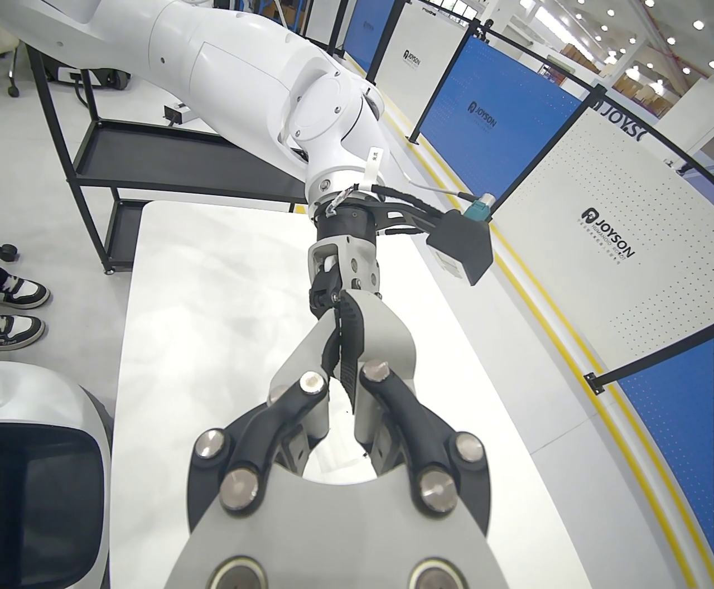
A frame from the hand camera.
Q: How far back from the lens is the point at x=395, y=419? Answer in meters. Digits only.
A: 0.072
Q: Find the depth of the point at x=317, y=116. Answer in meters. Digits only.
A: 0.230
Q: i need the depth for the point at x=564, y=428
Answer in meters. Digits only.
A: 1.232
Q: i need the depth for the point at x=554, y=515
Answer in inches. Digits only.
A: 15.5
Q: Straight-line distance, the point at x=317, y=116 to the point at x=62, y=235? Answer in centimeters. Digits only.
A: 123.4
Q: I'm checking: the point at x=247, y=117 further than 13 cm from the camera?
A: yep
